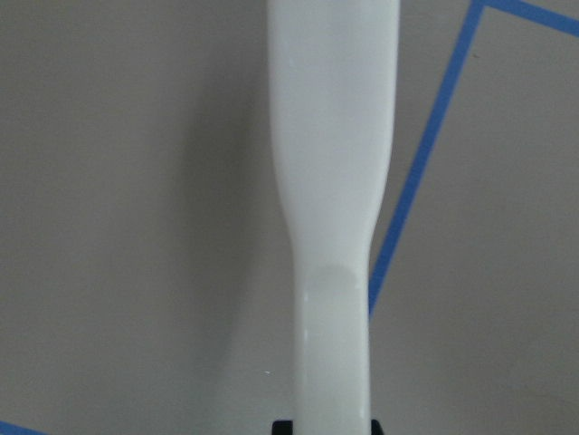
Query: Point <327, 229> and point <8, 59>: which is further from the camera?
Result: point <8, 59>
Query: Point <87, 62> — depth in m? Roughly is fine.
Result: 0.28 m
Query: From the camera, how far is point <150, 55> in m? Roughly is fine.
Result: 0.28 m
Query: How far back from the lens is point <488, 369> in m? Roughly is fine.
Result: 0.31 m
Query: Camera distance of point <87, 104> in m? Roughly is fine.
Result: 0.28 m
